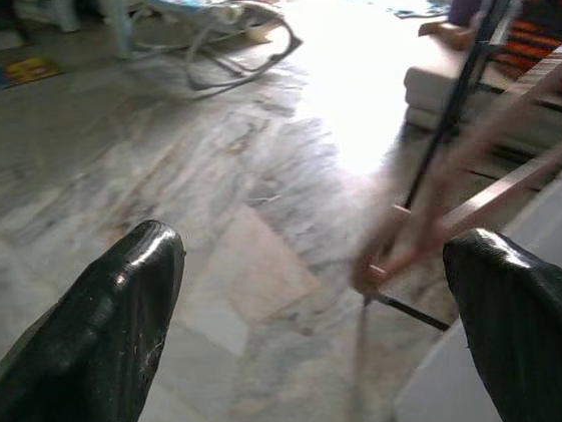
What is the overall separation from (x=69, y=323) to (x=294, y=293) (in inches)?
33.27

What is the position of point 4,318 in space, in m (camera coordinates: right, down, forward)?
(-0.574, 0.223, 0.826)

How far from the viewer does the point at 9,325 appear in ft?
2.684

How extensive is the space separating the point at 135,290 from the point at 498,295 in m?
0.069

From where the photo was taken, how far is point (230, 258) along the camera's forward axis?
94.1 centimetres

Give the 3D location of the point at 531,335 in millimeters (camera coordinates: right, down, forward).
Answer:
(44, 22, 68)

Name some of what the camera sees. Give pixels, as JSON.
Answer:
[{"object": "baby bouncer", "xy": [217, 22]}]

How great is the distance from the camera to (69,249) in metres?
0.940

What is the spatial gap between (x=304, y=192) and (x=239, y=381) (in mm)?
527

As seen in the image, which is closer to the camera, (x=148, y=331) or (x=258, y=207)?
(x=148, y=331)

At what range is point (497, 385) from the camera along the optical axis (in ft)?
0.258

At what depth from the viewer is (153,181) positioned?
111.4 cm

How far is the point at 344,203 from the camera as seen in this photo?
108.3 centimetres

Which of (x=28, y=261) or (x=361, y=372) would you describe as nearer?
(x=361, y=372)

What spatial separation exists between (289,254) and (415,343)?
13.31 inches

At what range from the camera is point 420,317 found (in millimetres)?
853

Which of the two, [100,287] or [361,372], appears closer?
[100,287]

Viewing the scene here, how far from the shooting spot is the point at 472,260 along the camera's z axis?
88 mm
